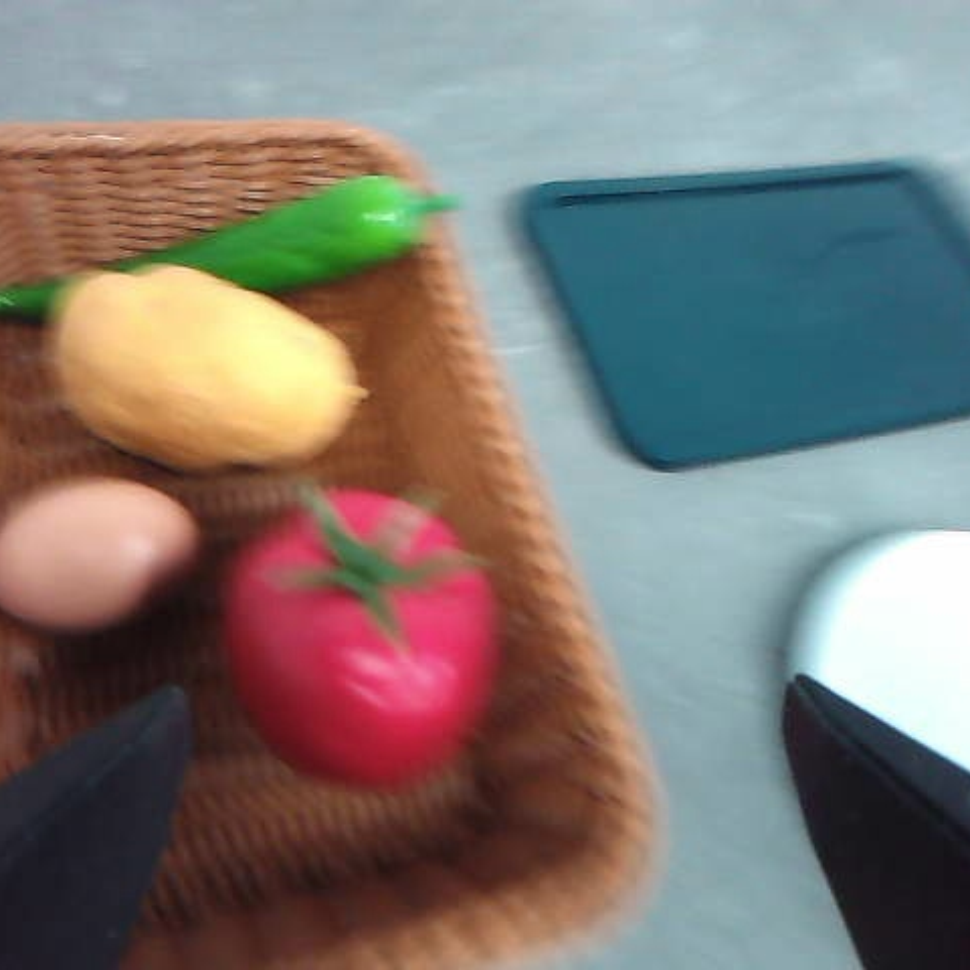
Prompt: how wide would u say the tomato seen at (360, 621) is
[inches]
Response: around 2.9 in

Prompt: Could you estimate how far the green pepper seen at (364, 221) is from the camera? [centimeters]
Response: around 32.1 cm

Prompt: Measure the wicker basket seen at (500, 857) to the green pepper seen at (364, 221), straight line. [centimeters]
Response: around 21.3 cm

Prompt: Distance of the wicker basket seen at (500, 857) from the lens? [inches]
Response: around 10.5 in

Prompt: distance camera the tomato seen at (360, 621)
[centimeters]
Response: around 23.8 cm

